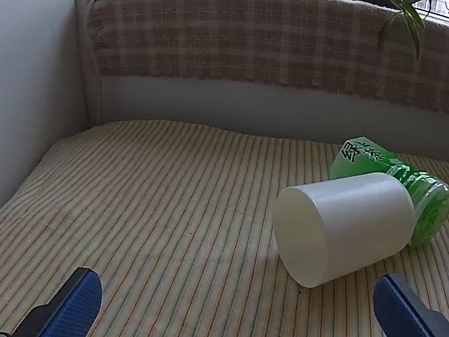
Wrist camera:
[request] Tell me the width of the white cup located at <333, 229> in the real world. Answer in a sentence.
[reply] That'd be about 6.4 centimetres.
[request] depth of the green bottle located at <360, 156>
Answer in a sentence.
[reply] The camera is 29.7 centimetres from the green bottle located at <360, 156>.
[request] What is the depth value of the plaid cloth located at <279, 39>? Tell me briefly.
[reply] About 40.8 centimetres from the camera.
